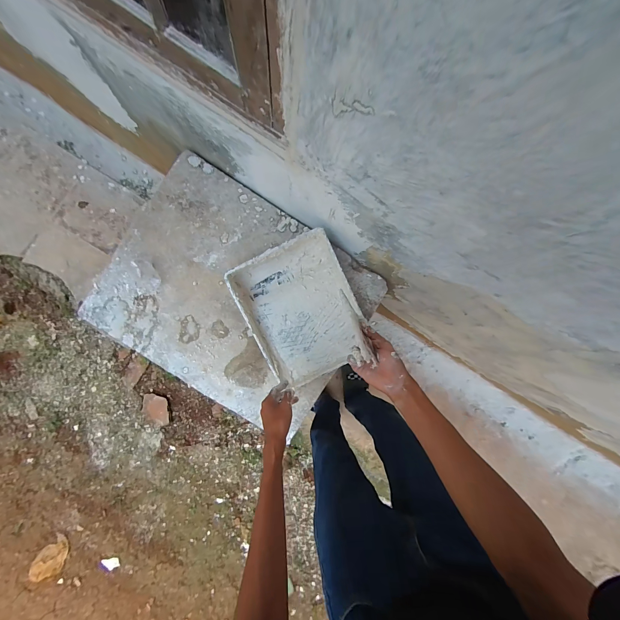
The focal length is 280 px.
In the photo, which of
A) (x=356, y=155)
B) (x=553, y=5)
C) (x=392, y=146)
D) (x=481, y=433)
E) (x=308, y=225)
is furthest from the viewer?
(x=481, y=433)

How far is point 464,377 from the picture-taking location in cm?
133.9

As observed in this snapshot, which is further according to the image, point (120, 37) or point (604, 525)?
point (604, 525)

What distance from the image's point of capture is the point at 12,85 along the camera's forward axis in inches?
49.12

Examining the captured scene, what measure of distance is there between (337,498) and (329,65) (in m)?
0.687

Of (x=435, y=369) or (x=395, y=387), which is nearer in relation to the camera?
(x=395, y=387)

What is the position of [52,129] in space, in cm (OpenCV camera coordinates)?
(-115.0, -80.3, 126.1)

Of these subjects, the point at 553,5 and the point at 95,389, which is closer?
the point at 553,5

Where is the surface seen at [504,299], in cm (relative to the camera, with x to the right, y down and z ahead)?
(39.3, -2.2, 57.7)

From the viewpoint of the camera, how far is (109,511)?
133.9 centimetres

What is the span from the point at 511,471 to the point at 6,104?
2.897 metres

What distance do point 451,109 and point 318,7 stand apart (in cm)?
16.8

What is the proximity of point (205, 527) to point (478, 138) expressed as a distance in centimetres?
178.2

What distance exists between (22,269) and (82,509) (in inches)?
45.50

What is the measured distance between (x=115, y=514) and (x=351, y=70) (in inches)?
74.19

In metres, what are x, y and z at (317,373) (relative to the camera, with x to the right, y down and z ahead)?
(0.020, 0.172, 0.764)

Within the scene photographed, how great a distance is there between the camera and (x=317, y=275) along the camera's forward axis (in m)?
0.771

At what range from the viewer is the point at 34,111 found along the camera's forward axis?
4.095 feet

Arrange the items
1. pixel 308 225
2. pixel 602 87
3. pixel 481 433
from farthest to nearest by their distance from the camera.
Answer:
pixel 481 433, pixel 308 225, pixel 602 87

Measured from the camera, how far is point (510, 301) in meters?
0.573

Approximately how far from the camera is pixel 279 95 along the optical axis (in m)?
0.432

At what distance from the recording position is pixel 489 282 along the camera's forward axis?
553mm

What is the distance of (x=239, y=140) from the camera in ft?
1.996
